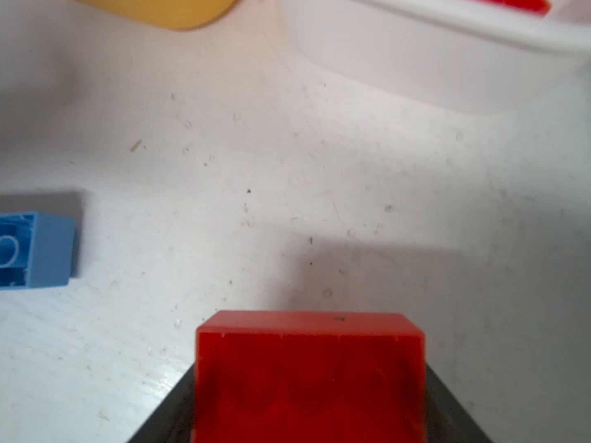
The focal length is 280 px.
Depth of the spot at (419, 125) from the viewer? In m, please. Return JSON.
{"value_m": 0.137}
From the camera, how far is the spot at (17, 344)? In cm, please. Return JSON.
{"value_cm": 14.5}
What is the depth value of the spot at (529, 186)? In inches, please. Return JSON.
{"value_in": 5.0}
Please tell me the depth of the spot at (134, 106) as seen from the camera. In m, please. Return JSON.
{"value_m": 0.156}
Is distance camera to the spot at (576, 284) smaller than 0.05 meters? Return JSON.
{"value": false}
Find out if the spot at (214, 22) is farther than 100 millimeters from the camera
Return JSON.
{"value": true}
